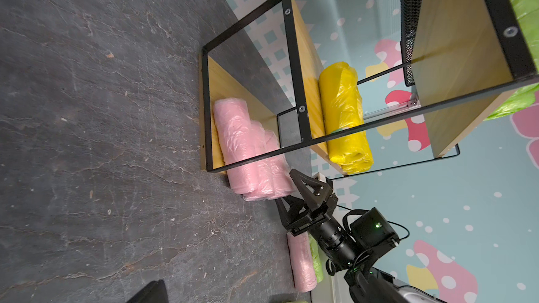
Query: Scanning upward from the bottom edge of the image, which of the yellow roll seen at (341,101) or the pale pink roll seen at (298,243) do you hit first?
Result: the pale pink roll
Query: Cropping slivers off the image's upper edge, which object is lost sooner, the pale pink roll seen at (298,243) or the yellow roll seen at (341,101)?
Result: the yellow roll
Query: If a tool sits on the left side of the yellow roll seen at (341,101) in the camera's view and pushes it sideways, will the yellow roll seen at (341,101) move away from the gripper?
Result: yes
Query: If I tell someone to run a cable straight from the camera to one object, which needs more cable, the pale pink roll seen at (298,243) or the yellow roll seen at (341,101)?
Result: the pale pink roll
